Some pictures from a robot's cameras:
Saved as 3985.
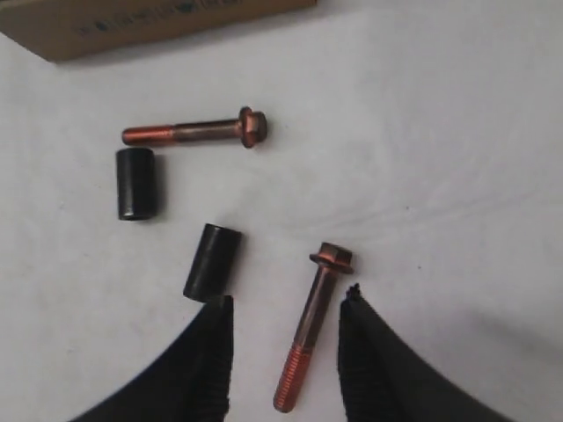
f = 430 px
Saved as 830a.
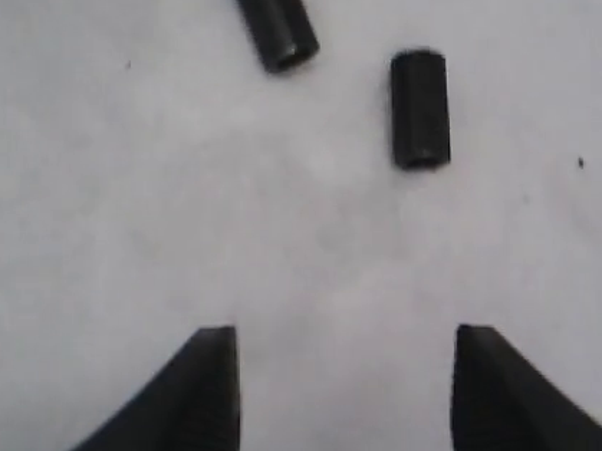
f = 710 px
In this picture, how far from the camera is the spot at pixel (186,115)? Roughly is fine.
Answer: 0.21 m.
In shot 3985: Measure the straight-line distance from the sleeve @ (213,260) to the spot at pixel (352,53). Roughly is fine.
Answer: 0.12 m.
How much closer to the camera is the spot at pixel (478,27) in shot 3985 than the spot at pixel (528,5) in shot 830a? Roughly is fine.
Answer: 0.06 m.
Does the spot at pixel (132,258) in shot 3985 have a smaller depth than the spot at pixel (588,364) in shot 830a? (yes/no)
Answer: Yes.
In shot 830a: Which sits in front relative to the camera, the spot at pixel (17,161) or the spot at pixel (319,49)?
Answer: The spot at pixel (17,161).
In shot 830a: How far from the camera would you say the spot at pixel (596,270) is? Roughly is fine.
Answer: 0.25 m.
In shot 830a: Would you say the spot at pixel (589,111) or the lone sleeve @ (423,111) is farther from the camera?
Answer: The spot at pixel (589,111).
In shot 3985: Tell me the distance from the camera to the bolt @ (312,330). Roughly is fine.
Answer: 0.18 m.
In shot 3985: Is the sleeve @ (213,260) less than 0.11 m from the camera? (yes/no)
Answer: No.
